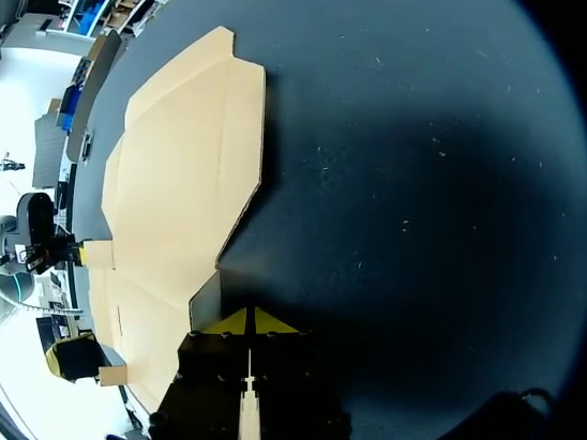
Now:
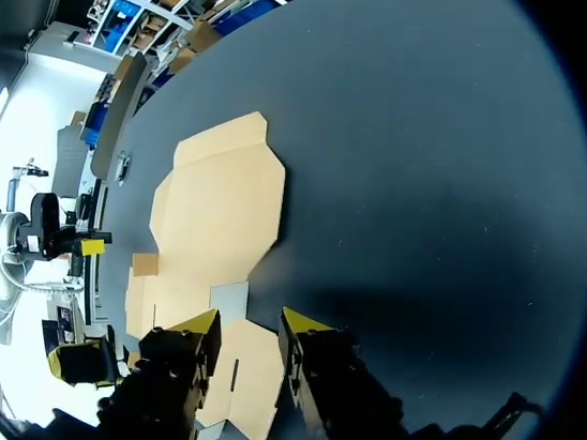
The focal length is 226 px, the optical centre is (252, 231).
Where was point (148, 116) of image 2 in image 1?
[110, 83]
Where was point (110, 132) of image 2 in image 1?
[83, 112]
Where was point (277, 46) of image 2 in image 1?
out of view
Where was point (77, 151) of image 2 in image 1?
[55, 139]
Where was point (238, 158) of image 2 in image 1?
[195, 90]
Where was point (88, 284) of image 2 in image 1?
[73, 275]
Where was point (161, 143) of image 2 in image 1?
[116, 106]
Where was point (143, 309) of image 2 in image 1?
[108, 314]
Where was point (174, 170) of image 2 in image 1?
[125, 133]
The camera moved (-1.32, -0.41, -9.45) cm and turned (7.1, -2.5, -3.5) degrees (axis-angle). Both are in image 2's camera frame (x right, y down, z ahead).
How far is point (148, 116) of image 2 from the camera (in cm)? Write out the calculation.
In image 1: (110, 83)
Lens distortion: too large to triangulate
Depth by eye ≈ 52.9 cm
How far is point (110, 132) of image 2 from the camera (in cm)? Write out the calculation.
In image 1: (83, 112)
Lens distortion: too large to triangulate
Depth by eye ≈ 149.1 cm
